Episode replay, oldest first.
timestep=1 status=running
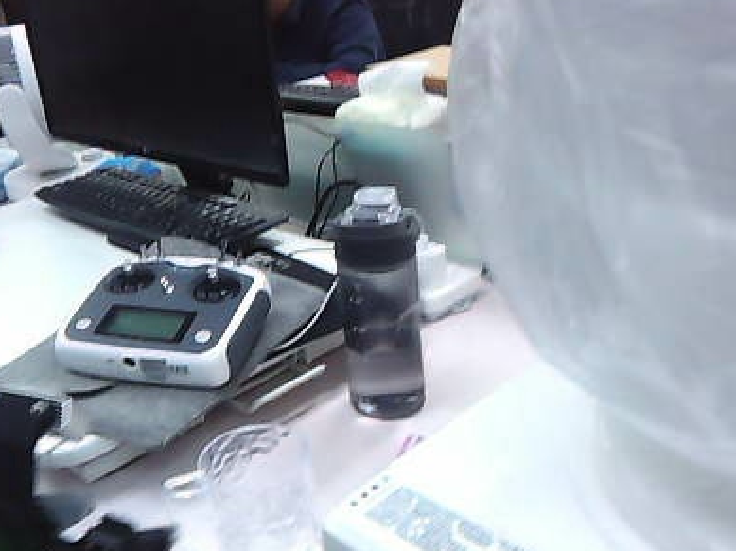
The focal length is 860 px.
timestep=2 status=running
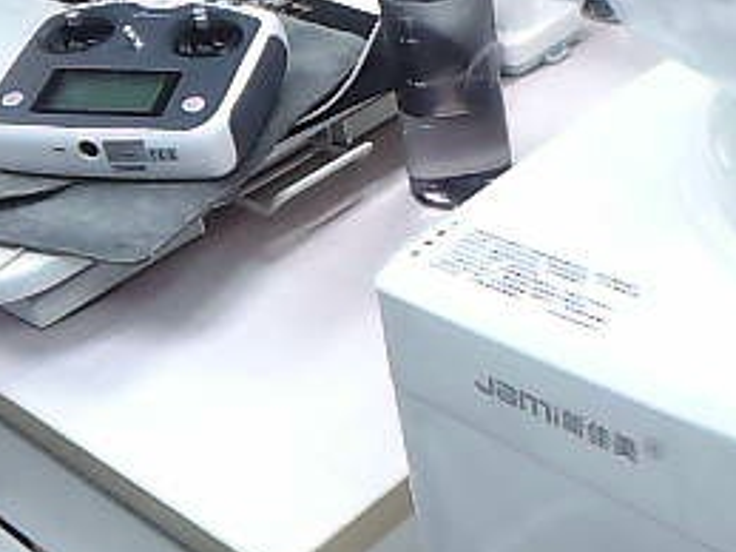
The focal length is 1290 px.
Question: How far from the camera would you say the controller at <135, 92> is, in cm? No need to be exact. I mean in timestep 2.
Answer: roughly 79cm

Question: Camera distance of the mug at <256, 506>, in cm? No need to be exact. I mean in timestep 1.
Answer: roughly 68cm

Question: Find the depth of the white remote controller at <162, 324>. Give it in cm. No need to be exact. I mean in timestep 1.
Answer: roughly 76cm

